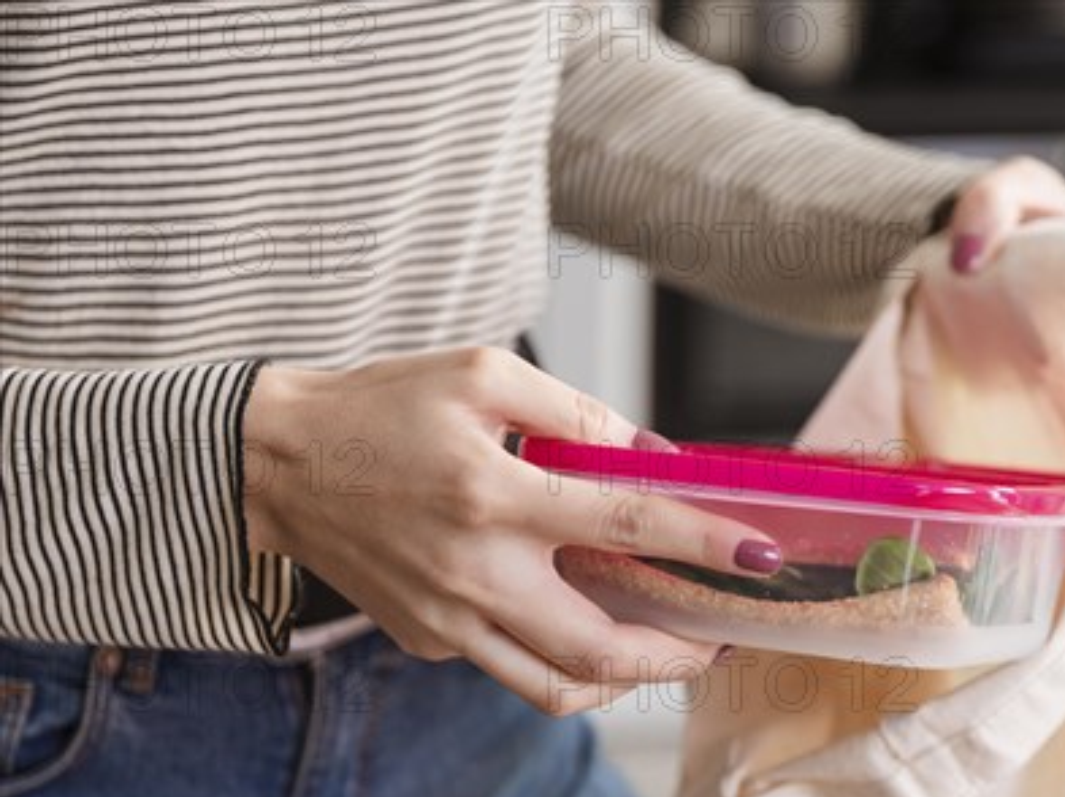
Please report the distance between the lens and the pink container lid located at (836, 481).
About 87.5 centimeters

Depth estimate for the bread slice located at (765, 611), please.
About 89.1 centimeters

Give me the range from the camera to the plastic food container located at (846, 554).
About 89.1 centimeters

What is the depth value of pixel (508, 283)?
About 109.3 centimeters

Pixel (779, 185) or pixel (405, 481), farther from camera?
Pixel (779, 185)

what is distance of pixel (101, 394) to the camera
About 91.4 centimeters

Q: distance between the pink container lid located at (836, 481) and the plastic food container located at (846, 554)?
About 2.6 centimeters

